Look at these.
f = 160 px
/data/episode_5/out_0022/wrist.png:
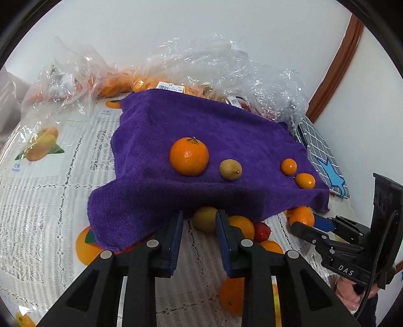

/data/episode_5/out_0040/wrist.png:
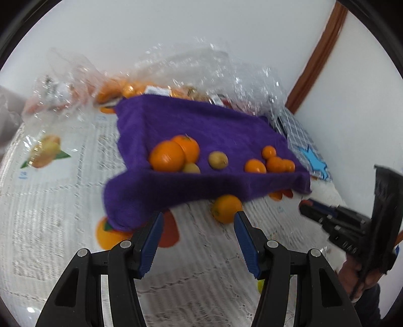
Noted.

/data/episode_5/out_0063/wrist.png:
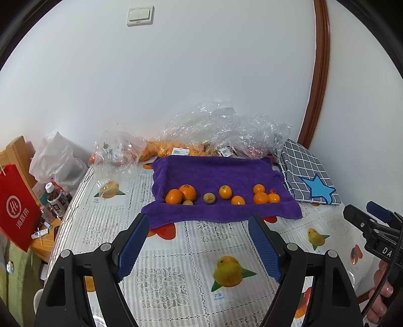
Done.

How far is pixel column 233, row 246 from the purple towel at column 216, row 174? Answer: 239 millimeters.
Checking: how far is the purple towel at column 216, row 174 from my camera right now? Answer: 467 millimeters.
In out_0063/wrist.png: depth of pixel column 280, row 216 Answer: 341 millimeters.
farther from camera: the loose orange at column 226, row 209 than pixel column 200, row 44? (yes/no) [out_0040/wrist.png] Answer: No.
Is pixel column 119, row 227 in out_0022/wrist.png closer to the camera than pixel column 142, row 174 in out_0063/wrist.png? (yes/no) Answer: Yes.
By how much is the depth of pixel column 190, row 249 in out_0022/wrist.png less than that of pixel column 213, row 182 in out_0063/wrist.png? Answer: 309 millimeters.
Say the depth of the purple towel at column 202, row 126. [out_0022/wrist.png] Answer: 259 millimeters.
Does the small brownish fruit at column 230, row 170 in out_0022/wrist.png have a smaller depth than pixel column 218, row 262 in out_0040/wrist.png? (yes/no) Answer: No.
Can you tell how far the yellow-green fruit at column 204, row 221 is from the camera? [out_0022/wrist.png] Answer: 130 millimeters.
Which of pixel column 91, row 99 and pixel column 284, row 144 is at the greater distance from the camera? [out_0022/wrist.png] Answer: Pixel column 284, row 144.
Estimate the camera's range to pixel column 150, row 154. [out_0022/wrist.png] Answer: 144 millimeters.
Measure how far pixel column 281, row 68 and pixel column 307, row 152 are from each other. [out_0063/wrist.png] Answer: 393 millimeters.
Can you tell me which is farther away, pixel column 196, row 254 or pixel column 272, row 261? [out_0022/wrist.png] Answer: Pixel column 196, row 254.
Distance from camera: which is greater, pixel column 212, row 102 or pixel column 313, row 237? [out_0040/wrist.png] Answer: Pixel column 212, row 102.
